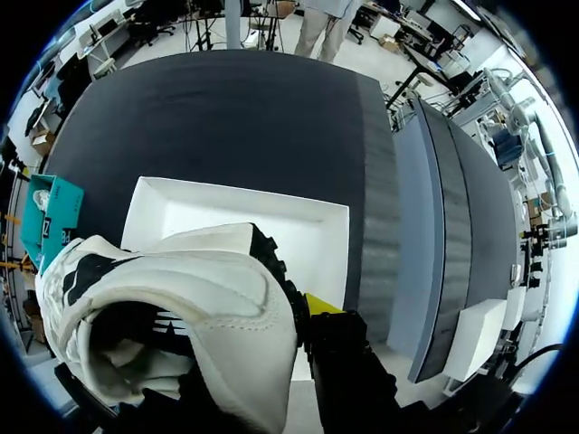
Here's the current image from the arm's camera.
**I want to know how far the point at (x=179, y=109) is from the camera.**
Roughly 44.2 cm

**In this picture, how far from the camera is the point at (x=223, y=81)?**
Roughly 48.1 cm

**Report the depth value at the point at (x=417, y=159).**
Roughly 69.0 cm

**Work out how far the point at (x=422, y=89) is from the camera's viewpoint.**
Roughly 168.6 cm

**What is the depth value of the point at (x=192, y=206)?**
Roughly 40.3 cm

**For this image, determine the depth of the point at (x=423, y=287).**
Roughly 55.9 cm

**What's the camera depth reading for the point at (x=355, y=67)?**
Roughly 169.2 cm

